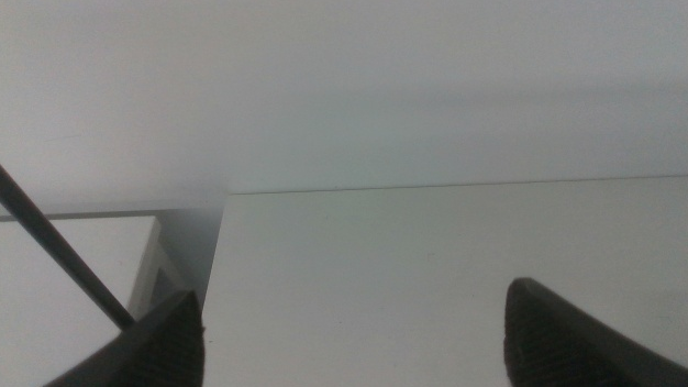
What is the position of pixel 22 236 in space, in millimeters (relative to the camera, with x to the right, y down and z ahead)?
(-479, 65, 748)

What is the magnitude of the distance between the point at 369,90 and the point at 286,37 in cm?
11.7

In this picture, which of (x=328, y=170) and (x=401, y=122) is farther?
(x=328, y=170)

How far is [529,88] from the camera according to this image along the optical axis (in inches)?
23.04

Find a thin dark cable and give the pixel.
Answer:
(58, 243)

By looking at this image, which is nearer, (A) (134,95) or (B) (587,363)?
(B) (587,363)

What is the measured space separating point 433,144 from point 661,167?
314 millimetres

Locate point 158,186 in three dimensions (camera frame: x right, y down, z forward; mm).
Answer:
(-277, -11, 749)

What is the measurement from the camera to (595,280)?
1.966 ft

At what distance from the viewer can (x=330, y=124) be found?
0.640 meters

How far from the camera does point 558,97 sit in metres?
0.593

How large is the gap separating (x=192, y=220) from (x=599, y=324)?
778 millimetres

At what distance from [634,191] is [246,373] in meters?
0.558

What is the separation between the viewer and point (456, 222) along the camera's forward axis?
2.234 ft

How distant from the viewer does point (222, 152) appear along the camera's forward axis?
0.687 meters

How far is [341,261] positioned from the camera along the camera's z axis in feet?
2.181

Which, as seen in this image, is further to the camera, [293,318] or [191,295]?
[293,318]

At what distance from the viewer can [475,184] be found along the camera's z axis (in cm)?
71.7
